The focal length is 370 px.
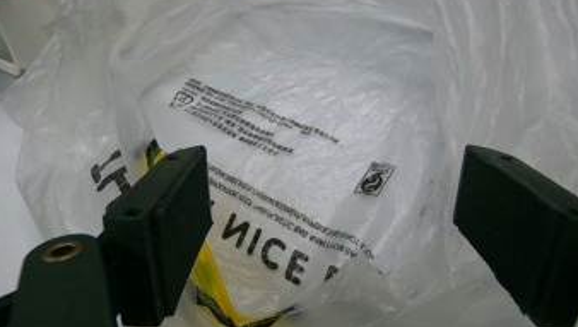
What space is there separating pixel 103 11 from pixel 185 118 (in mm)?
77

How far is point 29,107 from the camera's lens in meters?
0.209

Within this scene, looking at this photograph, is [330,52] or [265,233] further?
[330,52]

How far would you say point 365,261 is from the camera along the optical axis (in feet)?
0.526

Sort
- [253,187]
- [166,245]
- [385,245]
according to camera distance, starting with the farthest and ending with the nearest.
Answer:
[253,187], [385,245], [166,245]

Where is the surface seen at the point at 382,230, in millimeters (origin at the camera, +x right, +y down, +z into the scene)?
(44, 31, 175)

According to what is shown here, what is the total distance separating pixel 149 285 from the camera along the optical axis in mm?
71

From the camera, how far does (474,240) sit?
0.302ft

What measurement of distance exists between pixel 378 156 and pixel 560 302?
0.136 m

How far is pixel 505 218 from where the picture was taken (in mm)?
81

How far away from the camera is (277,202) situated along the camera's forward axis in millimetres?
196

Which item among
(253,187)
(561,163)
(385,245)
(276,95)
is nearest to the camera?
(561,163)

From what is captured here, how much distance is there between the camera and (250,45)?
28.3 cm

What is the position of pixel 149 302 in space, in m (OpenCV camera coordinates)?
(-0.026, 0.026, 0.072)

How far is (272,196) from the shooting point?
0.199m

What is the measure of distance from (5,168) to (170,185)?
0.231 meters

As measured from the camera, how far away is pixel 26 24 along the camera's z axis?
0.794 feet

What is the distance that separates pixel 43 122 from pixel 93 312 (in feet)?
0.657

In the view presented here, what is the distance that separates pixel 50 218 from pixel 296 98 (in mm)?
156

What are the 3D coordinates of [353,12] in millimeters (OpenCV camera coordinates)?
(51, -119, 290)

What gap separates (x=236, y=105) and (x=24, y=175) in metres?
0.126

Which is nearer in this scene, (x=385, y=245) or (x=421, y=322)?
(x=421, y=322)
